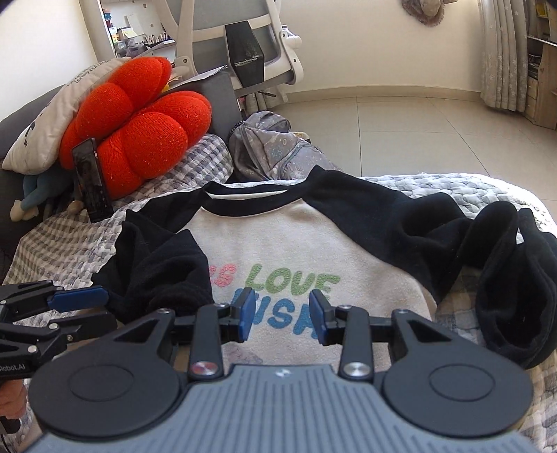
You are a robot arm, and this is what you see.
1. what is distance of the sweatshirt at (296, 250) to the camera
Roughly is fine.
23 centimeters.
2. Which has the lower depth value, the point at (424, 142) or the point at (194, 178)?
The point at (194, 178).
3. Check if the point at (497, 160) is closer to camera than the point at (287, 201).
No.
